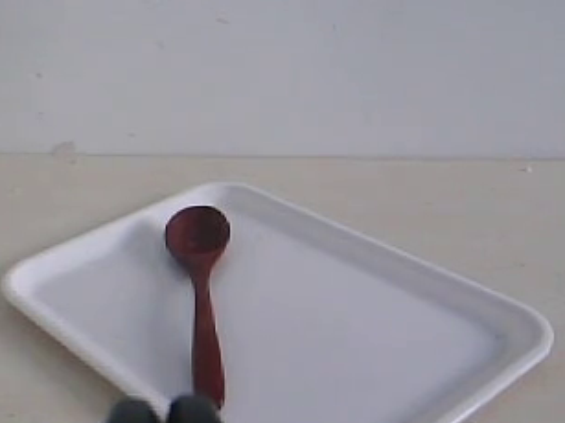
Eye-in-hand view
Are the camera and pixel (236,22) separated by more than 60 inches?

Nope.

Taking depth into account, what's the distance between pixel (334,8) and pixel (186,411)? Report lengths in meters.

About 0.56 meters.

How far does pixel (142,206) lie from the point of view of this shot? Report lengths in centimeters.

Close to 63 centimeters.

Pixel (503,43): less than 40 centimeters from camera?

Nope.

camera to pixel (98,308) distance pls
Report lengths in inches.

I'd estimate 20 inches.

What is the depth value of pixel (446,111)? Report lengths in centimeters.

It's 67 centimeters away.

